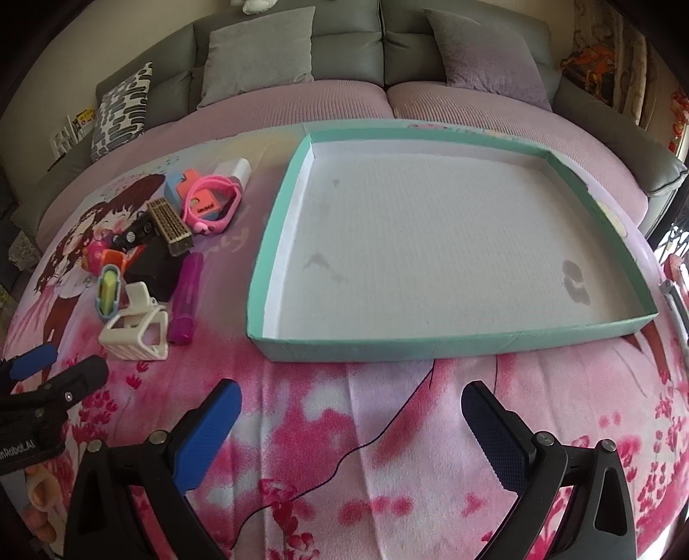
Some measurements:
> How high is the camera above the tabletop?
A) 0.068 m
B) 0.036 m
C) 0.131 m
C
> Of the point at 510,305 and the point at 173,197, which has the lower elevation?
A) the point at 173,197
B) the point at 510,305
B
